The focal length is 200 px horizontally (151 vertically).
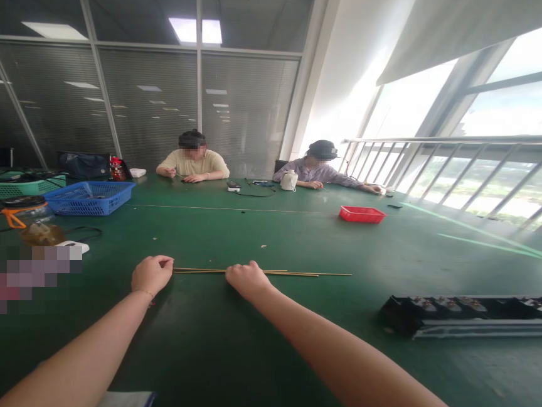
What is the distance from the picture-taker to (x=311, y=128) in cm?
258.7

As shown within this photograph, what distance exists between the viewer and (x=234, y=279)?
1.162 ft

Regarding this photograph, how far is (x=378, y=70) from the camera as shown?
2.26m

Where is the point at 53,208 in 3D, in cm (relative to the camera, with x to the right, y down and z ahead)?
(-82.5, 2.3, 60.2)

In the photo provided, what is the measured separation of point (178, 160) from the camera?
1.55 metres

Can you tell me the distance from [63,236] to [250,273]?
52.7 centimetres

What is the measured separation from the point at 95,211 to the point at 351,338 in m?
0.84

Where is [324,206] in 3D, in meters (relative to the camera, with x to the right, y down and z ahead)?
(0.262, 0.024, 1.099)

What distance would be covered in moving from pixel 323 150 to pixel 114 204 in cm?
142.0

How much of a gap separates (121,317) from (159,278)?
9.6 cm

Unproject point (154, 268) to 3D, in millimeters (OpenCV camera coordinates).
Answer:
(-224, 167, 336)

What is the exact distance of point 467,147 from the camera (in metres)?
1.51

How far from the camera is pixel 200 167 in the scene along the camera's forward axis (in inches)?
64.63

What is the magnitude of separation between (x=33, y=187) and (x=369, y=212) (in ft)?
4.89

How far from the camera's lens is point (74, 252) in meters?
0.35

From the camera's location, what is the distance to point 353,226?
849 mm

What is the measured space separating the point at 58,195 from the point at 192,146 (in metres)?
0.97

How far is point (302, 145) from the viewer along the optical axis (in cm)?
264.7
